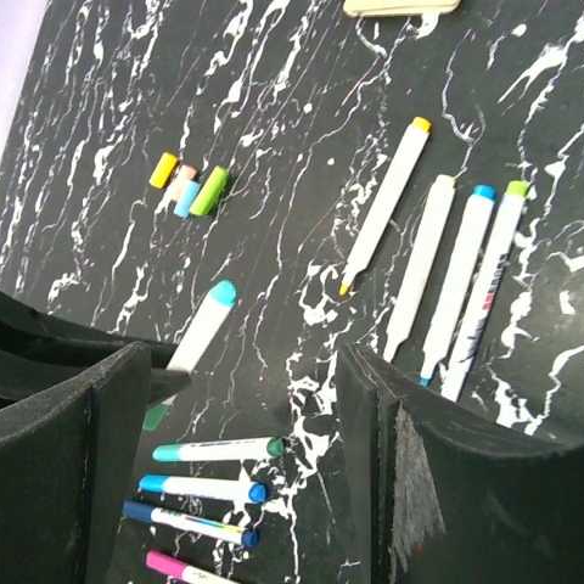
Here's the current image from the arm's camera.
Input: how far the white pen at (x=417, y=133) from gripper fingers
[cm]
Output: 19.1
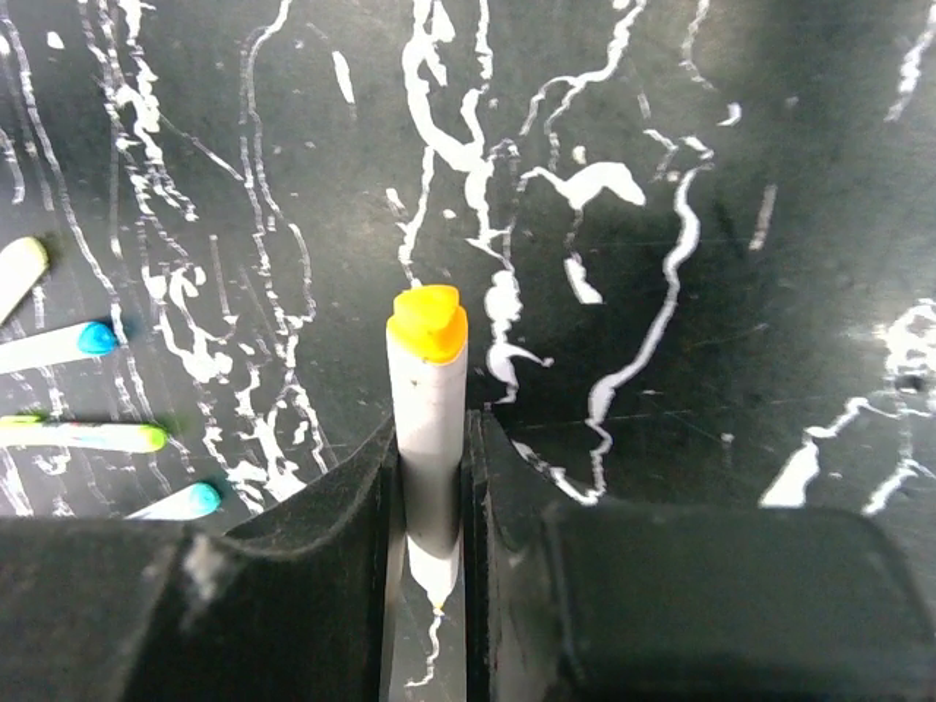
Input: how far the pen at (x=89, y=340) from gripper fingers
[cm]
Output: 14.5
